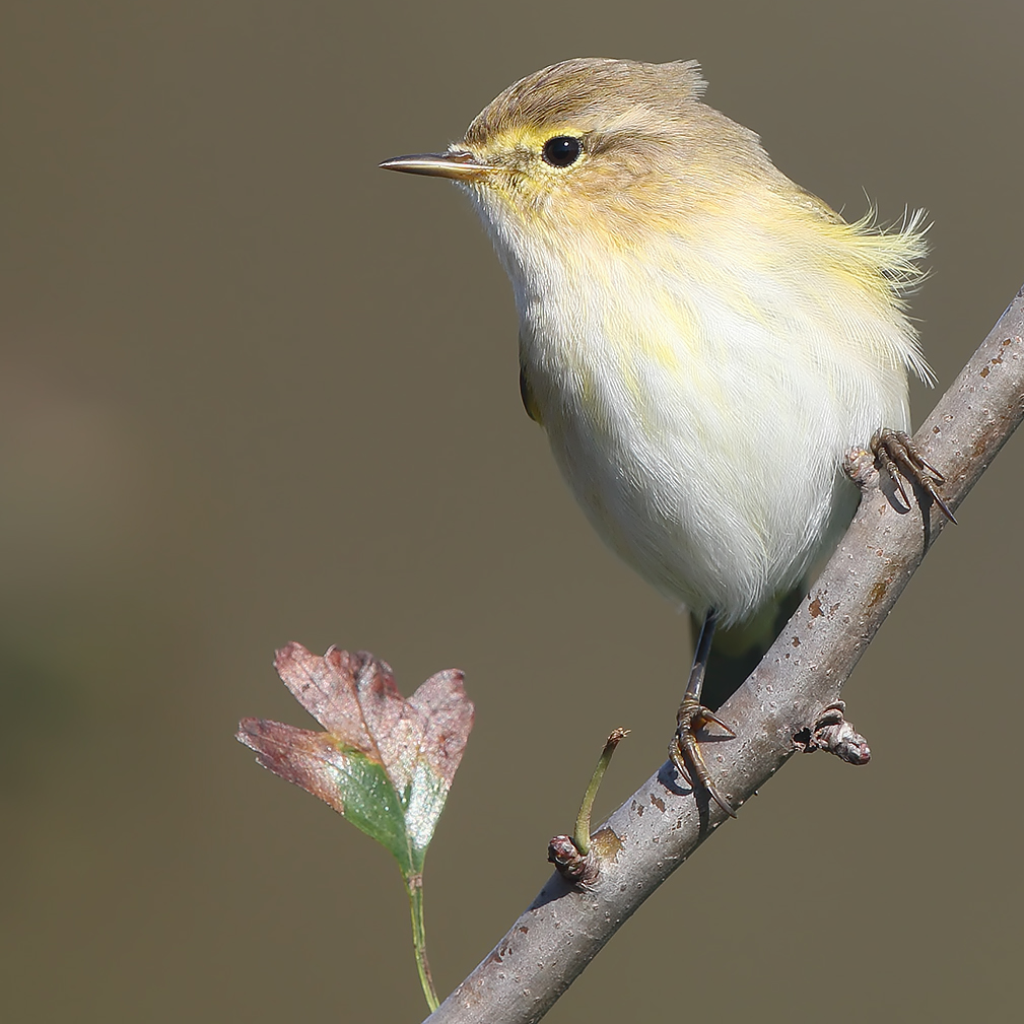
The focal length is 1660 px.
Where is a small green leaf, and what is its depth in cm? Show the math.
Pixel: (371, 757)
Edges: (301, 644), (438, 1003)
Apparent span = sqrt((438 - 301)^2 + (1003 - 644)^2) = 384 px
True span: about 4.2 cm
Depth = focal length * true span / apparent span = 1660 * 4.2 / 384 = 18.2 cm
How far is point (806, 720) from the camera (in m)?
0.193
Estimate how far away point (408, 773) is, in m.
0.182
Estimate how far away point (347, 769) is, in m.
0.181
